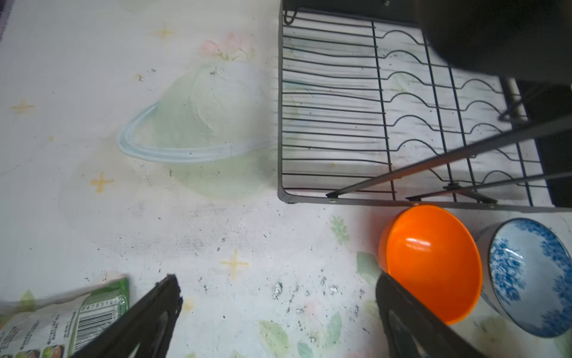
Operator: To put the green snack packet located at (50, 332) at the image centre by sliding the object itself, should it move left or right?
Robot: right
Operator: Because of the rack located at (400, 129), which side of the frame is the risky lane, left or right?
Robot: right
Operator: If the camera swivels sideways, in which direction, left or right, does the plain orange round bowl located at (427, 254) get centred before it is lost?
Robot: right
